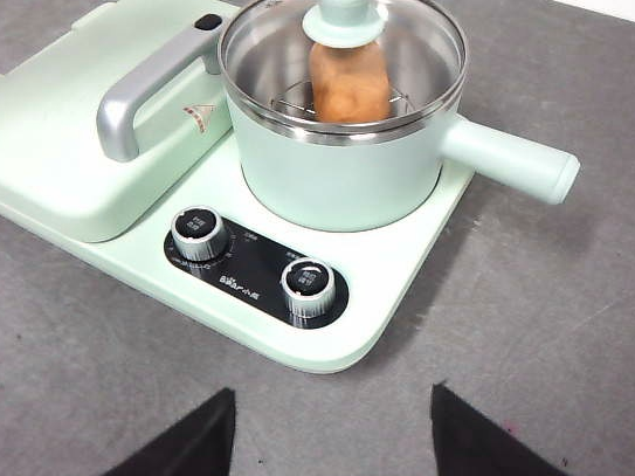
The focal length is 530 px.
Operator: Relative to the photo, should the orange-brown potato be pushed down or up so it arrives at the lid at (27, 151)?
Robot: Down.
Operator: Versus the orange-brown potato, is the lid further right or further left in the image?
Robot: Left.
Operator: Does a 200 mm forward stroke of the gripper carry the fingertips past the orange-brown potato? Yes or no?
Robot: No.
